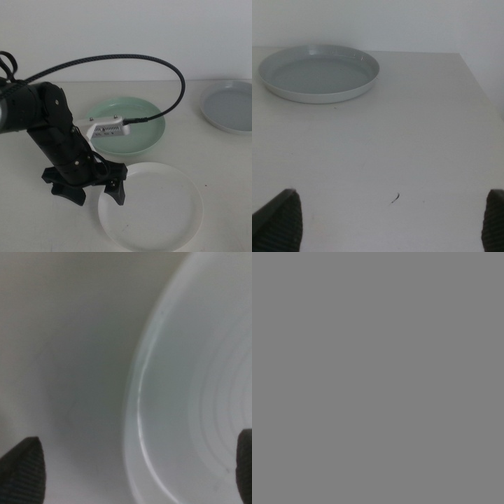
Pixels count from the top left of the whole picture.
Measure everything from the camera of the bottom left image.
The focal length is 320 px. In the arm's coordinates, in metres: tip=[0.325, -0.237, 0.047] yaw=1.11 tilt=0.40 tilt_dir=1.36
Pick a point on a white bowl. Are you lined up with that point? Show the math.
White bowl: pixel (243, 357)
Where the gripper would land: (123, 439)
Offset right in the picture ≈ 0.059 m
Offset up in the picture ≈ 0.030 m
Picture right, in the arm's axes = (cos(yaw), sin(yaw)) = (cos(1.11), sin(1.11)) = (0.445, 0.896)
Picture up, in the arm's axes = (-sin(yaw), cos(yaw)) = (-0.896, 0.445)
Move = offset right · picture right + offset up · picture up = 0.059 · (0.445, 0.896) + 0.030 · (-0.896, 0.445) = (-0.001, 0.066) m
New position = tip + move = (0.325, -0.237) + (-0.001, 0.066) = (0.324, -0.171) m
Distance to move = √((-0.001)² + 0.066²) = 0.066 m
Lined up (within 0.02 m)? 0.066 ≥ 0.02, so no
